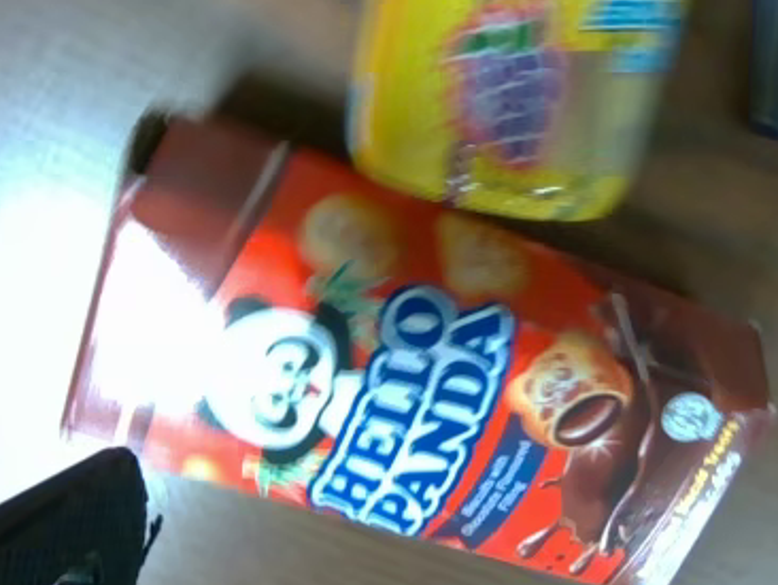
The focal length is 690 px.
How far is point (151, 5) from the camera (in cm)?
15.5
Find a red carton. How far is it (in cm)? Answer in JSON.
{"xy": [356, 358], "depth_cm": 13.5}
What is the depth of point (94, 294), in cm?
12.9
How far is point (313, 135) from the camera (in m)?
0.17
